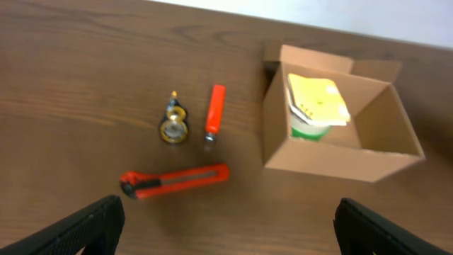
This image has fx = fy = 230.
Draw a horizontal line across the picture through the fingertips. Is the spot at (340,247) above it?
No

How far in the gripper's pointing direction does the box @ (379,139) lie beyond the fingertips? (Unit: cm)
25.7 cm

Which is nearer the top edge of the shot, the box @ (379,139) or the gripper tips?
The box @ (379,139)

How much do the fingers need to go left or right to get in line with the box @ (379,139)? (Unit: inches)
Right: 9.7 in

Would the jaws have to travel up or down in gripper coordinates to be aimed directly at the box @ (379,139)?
Down

